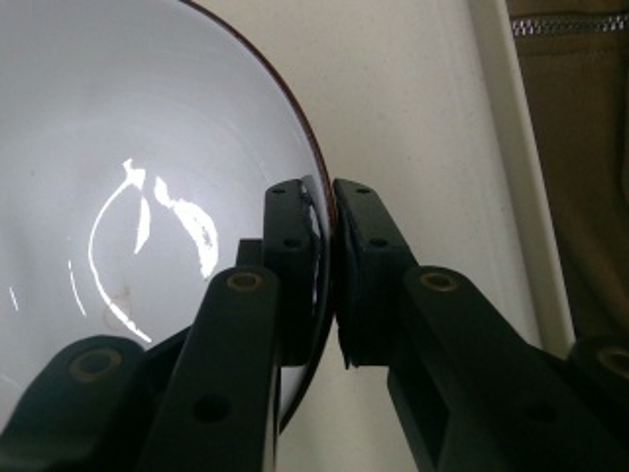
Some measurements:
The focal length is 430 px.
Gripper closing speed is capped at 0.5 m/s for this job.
How much distance separates the camera from the cream tray at <421, 97> (cm)? A rough figure will do.
Answer: 15
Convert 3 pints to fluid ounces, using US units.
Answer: 3 US pints is 48 US fluid ounces.
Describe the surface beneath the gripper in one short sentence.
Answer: It is a smooth, cream-colored surface with a raised edge on one side.
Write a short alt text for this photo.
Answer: Black gripper jaws on either side of the dark rim of a shiny white bowl.
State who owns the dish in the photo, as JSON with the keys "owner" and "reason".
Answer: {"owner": null, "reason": "The photo can't show who owns the dish."}
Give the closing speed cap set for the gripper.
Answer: 0.5 m/s
Tell me the distance between the camera and the spot at pixel <427, 36>. Use cm. A rough figure will do.
Answer: 15
